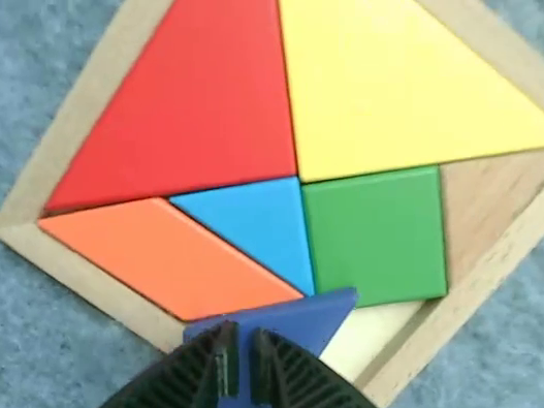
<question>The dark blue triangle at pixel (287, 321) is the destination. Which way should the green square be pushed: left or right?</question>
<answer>left</answer>
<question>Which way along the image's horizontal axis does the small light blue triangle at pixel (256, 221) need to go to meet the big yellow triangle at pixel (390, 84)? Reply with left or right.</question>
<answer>right</answer>
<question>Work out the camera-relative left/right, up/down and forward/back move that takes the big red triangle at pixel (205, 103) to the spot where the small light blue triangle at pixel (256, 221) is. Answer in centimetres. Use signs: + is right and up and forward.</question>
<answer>[+1.2, -2.9, +0.6]</answer>
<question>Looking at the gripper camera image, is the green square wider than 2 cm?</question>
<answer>Yes.</answer>
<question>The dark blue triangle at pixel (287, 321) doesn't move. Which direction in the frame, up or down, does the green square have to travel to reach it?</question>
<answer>down</answer>
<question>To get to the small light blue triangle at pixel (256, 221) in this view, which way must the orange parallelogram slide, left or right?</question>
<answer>right</answer>
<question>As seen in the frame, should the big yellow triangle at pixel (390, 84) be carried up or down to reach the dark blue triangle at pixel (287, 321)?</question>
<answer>down</answer>
